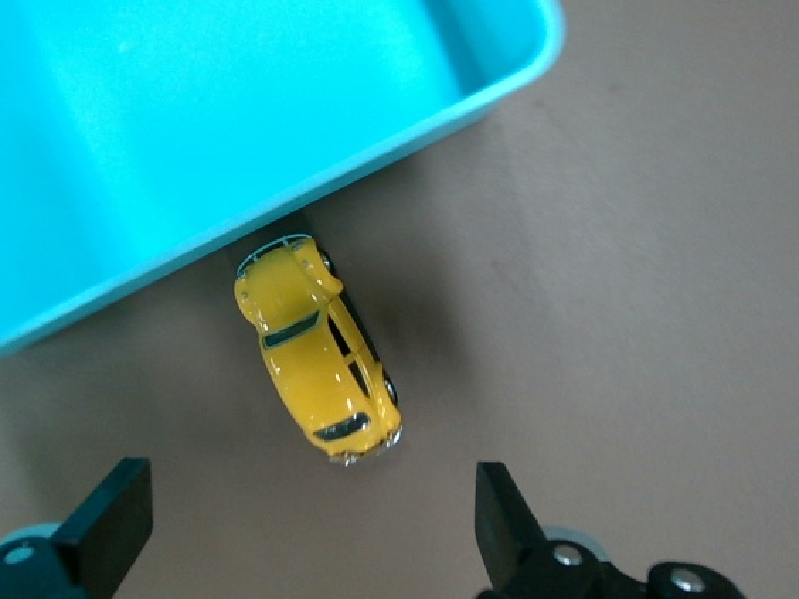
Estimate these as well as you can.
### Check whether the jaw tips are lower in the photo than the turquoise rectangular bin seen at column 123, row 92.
Yes.

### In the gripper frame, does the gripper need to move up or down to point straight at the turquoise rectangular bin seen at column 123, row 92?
Up.

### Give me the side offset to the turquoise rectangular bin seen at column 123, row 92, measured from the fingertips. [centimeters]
Left: 10 cm.

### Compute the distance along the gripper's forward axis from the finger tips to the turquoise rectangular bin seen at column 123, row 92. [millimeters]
124 mm.

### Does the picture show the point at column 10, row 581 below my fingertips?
Yes.

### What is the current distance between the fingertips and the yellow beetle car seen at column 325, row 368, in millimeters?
74 mm.

